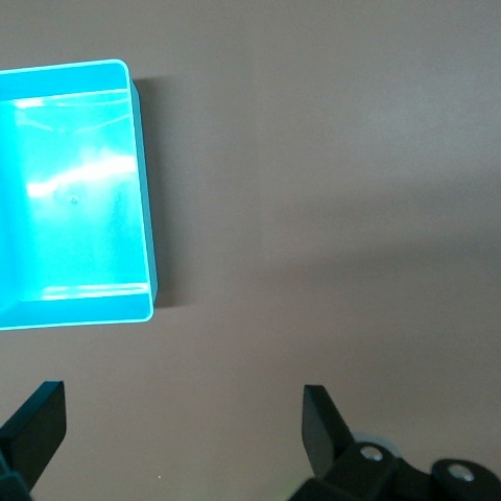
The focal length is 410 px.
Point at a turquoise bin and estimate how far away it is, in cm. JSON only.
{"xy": [43, 146], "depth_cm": 58.4}
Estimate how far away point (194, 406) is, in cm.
64.9
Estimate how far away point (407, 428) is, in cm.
64.6
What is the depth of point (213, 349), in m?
0.63
